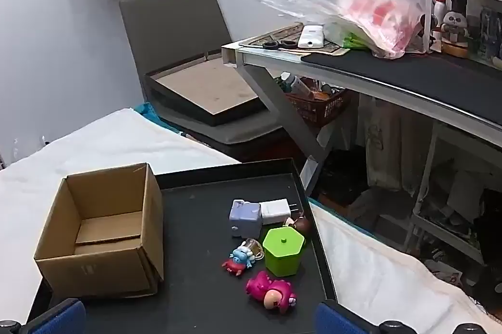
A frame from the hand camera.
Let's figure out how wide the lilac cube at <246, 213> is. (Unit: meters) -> Close to 0.045 m.
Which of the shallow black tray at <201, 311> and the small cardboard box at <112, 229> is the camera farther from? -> The small cardboard box, it's more distant.
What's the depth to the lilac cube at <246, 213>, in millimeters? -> That's 498 mm.
